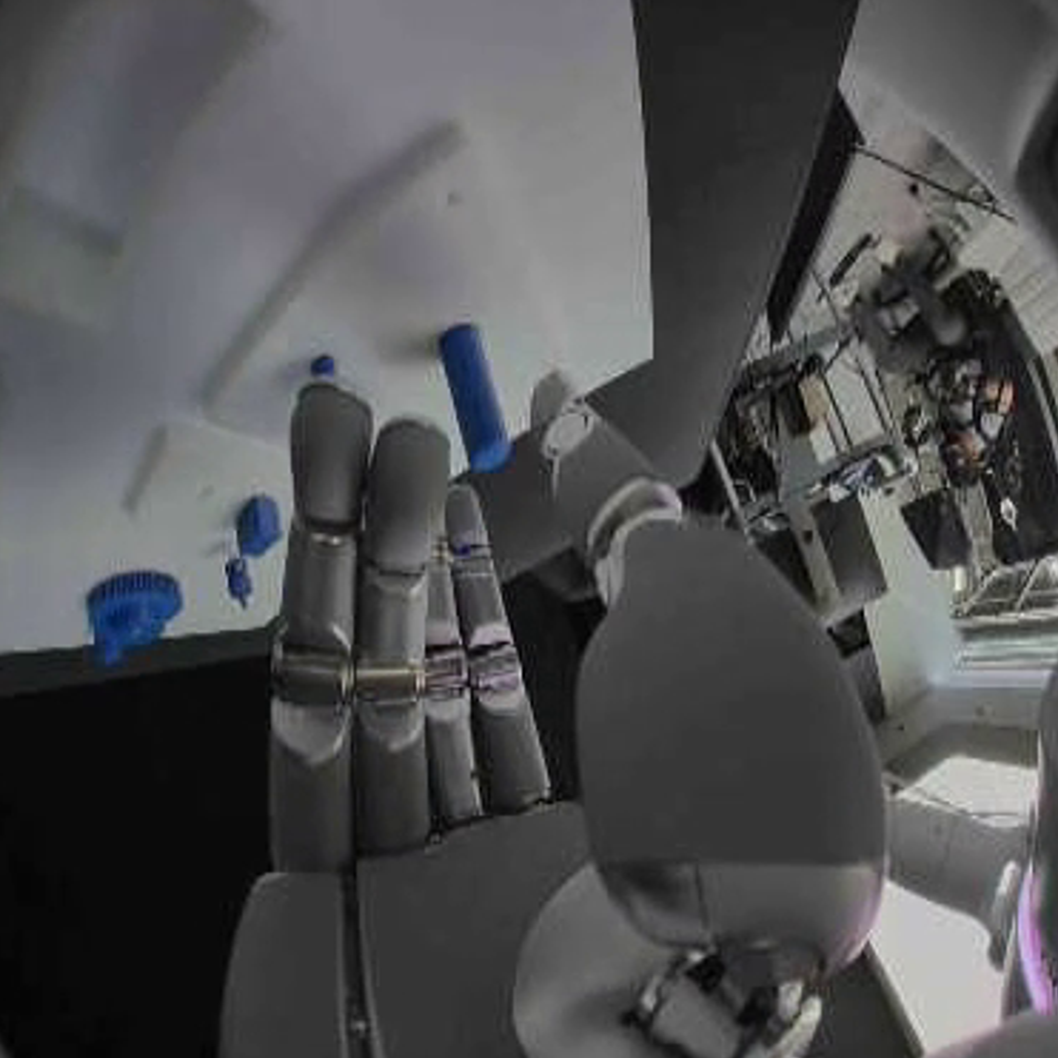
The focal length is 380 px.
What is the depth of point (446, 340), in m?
0.13
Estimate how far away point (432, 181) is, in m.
0.08
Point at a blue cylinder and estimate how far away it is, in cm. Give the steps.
Position in the image: (471, 397)
Edge pixels: (454, 325), (494, 470)
Size in pixels = √((494 - 454)² + (470 - 325)²) = 150 px
Actual size ≈ 4.7 cm
Depth = focal length × actual size / size in pixels = 380 × 4.7 / 150 = 11.9 cm
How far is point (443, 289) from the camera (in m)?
0.11
